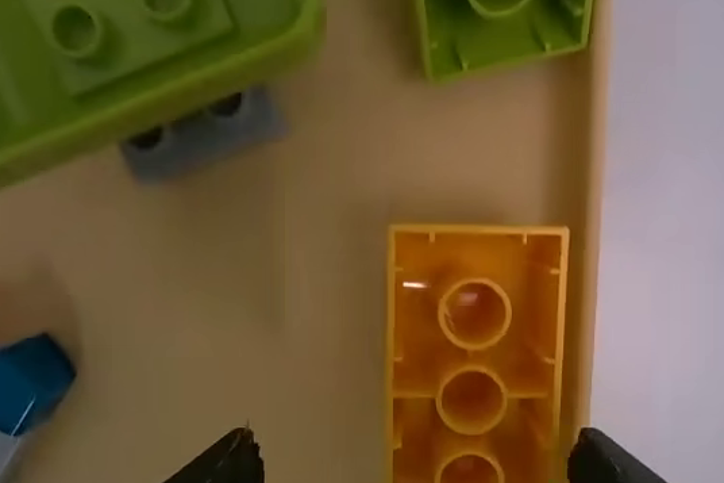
Operator: If this photo were mirrored horizontally, would the blue block at column 23, row 382 appear to the left or right of the orange-yellow block at column 472, row 391?
A: right
B: left
Robot: A: right
Operator: From the camera, which is not to the right of the other, the green block at column 508, row 7 or the blue block at column 23, row 382?
A: the blue block
B: the green block
Robot: A: the blue block
Operator: When handing tools across in bottom-to-top image order, which of the orange-yellow block at column 472, row 391 or the green block at column 508, row 7 passes over first?
A: the orange-yellow block
B: the green block
Robot: A: the orange-yellow block
Operator: If y increases upward from the bottom of the image, is the y of the green block at column 508, row 7 minus the y of the blue block at column 23, row 382 negative or positive?
A: negative
B: positive
Robot: B: positive
